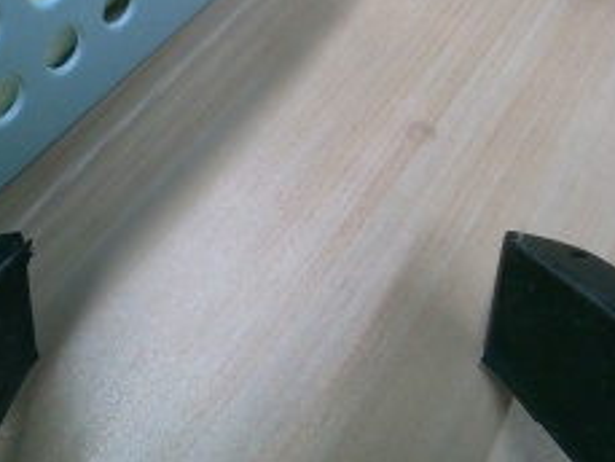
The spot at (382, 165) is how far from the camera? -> 0.127 meters
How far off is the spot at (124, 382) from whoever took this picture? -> 0.096 meters
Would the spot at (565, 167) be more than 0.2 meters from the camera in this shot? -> no
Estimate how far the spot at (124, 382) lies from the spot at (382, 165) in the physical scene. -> 0.069 meters
